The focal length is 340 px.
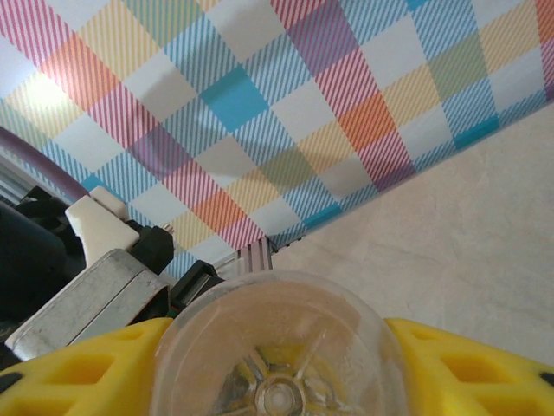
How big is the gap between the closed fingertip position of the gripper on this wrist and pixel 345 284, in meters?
0.50

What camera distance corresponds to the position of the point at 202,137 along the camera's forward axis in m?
0.62

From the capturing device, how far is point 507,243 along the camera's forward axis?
463mm

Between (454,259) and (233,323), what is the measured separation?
1.623 ft

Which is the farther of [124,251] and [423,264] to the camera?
[423,264]

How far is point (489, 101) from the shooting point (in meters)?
0.63

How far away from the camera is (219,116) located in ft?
1.95

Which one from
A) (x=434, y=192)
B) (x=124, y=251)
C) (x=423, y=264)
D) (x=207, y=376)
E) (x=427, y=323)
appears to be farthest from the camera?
(x=434, y=192)

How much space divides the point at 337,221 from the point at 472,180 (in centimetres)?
24.6

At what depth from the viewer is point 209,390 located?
0.250 ft

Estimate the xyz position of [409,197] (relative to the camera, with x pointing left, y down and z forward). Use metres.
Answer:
(-0.248, -0.022, 0.615)

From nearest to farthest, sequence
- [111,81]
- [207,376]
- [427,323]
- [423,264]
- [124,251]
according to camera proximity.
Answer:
1. [207,376]
2. [124,251]
3. [427,323]
4. [423,264]
5. [111,81]

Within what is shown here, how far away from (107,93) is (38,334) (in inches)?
21.68

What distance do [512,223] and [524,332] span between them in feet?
0.52

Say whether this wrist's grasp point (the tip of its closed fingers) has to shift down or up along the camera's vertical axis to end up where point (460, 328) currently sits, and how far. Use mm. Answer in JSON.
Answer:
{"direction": "down", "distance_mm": 116}

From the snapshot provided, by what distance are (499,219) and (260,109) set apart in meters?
0.41

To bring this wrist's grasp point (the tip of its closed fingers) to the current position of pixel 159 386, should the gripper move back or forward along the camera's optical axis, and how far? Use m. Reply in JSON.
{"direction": "back", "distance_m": 0.018}

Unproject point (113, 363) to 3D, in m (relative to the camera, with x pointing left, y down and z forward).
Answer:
(0.032, 0.031, 0.068)

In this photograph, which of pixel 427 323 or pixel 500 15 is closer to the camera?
pixel 427 323

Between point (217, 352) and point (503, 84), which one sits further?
point (503, 84)

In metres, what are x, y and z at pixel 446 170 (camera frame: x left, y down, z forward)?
(-0.311, -0.070, 0.606)

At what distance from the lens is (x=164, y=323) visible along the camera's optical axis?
8.6 centimetres

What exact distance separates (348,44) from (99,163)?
488 millimetres

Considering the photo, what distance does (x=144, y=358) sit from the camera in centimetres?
7.2

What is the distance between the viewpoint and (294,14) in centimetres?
50.8

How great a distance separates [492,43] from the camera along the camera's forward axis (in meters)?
0.56

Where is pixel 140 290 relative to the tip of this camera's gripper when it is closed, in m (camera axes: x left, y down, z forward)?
(0.045, -0.008, 0.019)
